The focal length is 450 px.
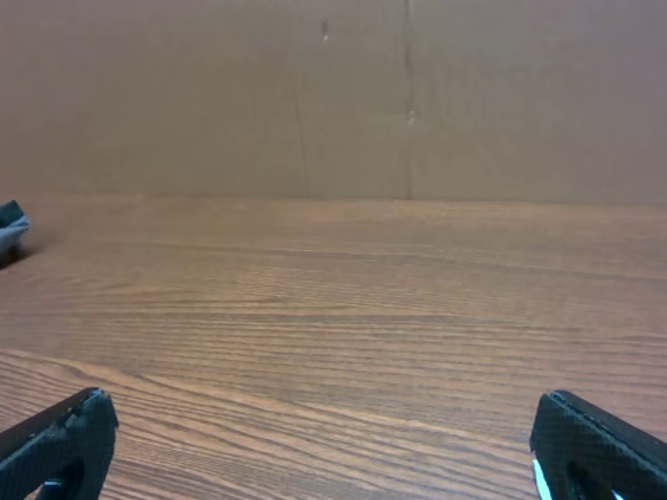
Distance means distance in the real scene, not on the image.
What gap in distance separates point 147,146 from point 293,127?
0.25 metres

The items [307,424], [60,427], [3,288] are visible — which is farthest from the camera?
[3,288]

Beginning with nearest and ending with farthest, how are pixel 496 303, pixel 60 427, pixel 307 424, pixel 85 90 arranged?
pixel 60 427 → pixel 307 424 → pixel 496 303 → pixel 85 90

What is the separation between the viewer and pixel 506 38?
50.0 cm

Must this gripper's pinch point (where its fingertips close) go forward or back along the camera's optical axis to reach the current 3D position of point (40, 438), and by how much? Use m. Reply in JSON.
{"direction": "back", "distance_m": 0.025}

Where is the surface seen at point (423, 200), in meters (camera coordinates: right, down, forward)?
(0.123, -0.068, 0.625)

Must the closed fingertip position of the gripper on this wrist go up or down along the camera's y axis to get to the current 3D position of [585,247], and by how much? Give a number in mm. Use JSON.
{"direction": "up", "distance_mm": 37}

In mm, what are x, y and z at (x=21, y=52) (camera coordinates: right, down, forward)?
(-484, -307, 681)

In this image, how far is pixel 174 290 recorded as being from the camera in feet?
1.57

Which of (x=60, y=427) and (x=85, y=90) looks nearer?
(x=60, y=427)

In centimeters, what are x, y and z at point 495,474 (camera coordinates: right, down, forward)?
(9.6, 13.3, 26.8)

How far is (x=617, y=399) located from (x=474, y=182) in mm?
344

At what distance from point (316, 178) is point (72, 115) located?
0.42 metres

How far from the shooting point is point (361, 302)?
431 mm

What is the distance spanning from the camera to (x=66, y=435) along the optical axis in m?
0.08

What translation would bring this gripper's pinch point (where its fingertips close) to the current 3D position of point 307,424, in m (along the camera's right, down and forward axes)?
(-0.016, 0.086, 0.217)

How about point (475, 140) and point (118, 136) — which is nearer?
point (475, 140)

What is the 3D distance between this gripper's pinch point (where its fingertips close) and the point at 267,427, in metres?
0.24

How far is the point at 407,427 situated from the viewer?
0.993ft

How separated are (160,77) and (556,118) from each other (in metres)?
0.53

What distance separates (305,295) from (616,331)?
27.1 centimetres

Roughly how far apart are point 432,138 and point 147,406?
445mm

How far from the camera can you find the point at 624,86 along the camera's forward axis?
493 millimetres

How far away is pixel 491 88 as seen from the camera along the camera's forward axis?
1.741 ft

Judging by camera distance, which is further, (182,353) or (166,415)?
(182,353)

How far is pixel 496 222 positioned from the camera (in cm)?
54.8

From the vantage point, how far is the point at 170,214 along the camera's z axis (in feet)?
2.18
